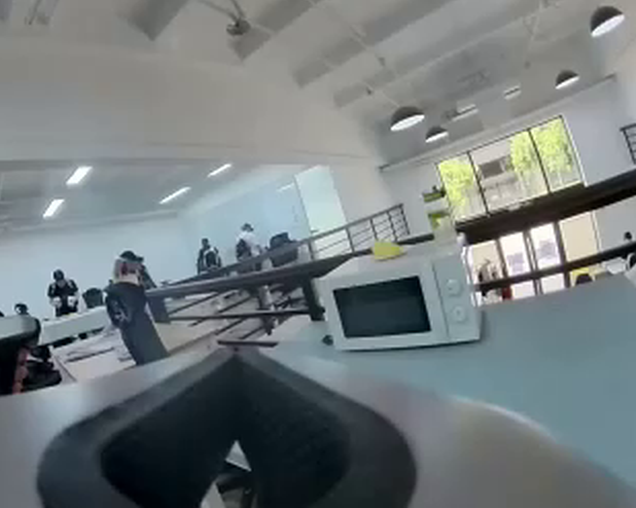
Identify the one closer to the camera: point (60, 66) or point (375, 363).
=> point (375, 363)
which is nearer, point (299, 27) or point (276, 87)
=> point (299, 27)
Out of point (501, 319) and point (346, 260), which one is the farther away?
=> point (346, 260)
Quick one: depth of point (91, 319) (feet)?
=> approx. 12.3 ft
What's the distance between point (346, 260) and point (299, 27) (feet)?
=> approx. 12.0 ft
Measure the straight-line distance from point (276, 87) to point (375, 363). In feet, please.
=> approx. 15.3 ft
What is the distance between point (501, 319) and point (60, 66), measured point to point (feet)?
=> approx. 10.5 ft
